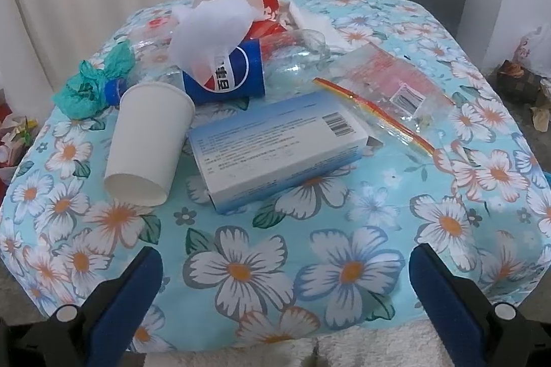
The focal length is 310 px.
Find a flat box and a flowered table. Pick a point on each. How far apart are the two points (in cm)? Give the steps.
Flat box: pixel (280, 148), depth ≈ 23.3 cm
Flowered table: pixel (336, 262), depth ≈ 20.0 cm
Offset across the image ≈ 8.6 cm
Depth offset = 23.3 − 20.0 = 3.3 cm
Total distance = √(offset across the image² + depth offset²) = √(8.6² + 3.3²) = 9.2 cm
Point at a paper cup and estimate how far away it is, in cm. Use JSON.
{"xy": [149, 145], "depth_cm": 21.8}
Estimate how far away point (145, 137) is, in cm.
21.8
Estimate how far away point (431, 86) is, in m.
0.311
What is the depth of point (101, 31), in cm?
107.3
